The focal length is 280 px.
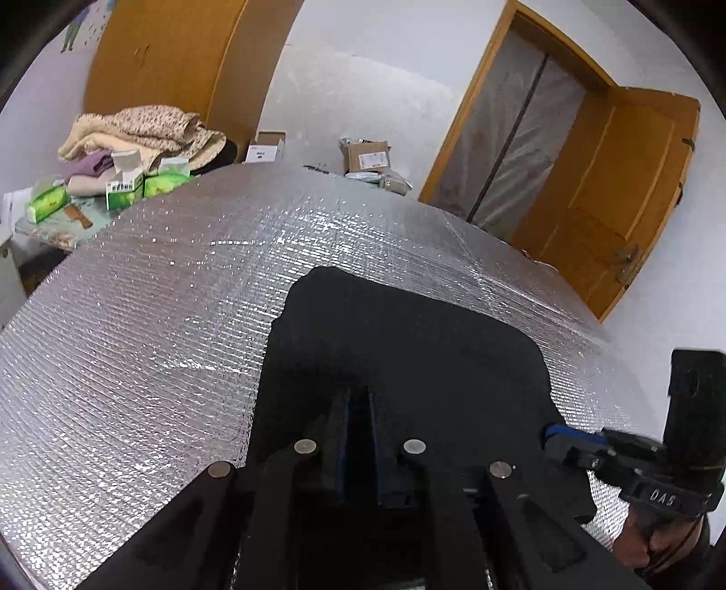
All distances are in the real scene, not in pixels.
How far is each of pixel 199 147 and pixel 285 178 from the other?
14.98 inches

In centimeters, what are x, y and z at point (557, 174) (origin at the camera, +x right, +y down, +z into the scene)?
(129.7, -94.6, 131.4)

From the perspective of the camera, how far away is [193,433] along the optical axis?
11.6 centimetres

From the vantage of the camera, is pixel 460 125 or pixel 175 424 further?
pixel 460 125

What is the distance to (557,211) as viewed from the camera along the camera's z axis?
1294mm

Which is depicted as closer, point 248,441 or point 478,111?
point 248,441

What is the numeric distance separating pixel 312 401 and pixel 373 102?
1.454 m

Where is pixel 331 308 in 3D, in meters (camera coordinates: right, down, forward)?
(-0.018, -0.006, 0.174)

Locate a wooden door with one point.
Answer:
(626,195)

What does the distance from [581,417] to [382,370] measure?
265 millimetres

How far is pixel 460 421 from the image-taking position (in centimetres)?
13.1

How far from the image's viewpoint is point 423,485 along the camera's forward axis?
0.203ft

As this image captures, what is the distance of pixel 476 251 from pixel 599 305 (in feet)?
3.072

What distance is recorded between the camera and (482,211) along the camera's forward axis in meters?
1.659

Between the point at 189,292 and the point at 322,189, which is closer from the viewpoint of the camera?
the point at 189,292

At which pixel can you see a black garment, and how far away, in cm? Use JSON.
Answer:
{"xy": [409, 359], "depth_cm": 15.3}

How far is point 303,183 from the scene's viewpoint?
45.1 cm

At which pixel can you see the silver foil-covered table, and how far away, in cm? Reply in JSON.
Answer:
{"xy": [150, 327], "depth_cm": 14.9}

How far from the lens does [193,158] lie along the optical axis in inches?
22.34

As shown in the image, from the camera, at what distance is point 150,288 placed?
0.172m
